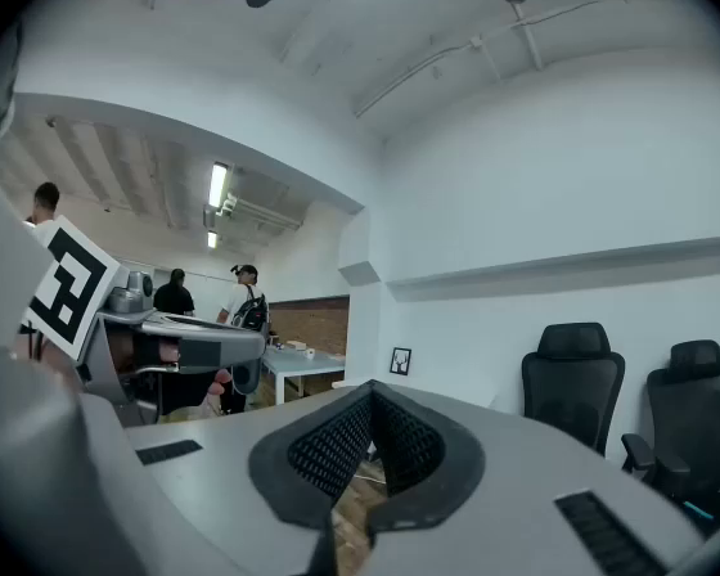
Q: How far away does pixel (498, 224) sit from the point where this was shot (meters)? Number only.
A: 0.926
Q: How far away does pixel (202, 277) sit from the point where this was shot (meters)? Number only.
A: 4.962
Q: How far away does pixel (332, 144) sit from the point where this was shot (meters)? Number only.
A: 1.430
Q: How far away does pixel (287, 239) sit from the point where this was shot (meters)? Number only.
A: 3.778
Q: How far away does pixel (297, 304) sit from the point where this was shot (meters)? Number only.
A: 3.101
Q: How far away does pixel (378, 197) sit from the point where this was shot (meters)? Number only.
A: 1.627
